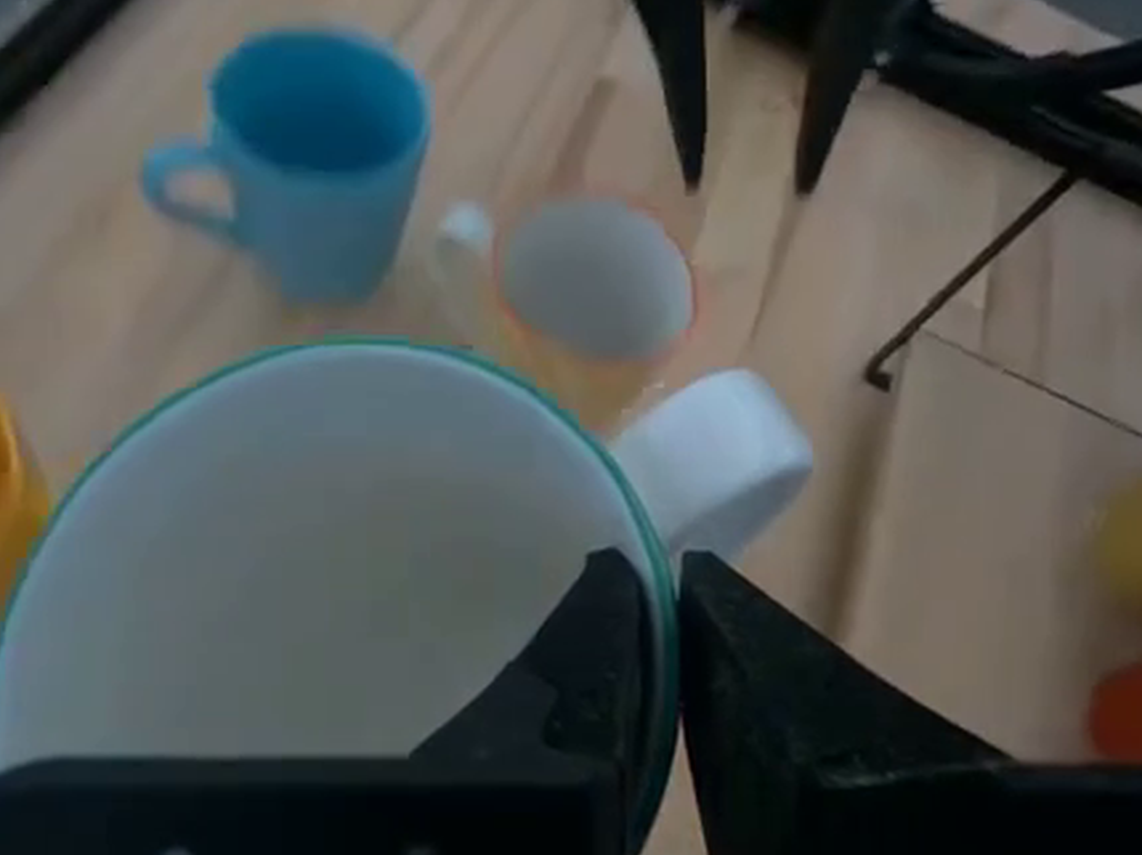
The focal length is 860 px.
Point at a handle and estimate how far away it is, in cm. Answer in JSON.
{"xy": [718, 455], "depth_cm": 12.2}
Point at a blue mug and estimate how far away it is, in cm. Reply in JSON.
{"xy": [317, 147], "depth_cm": 41.7}
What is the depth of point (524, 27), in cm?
53.6
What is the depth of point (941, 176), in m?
0.578
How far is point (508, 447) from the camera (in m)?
0.114
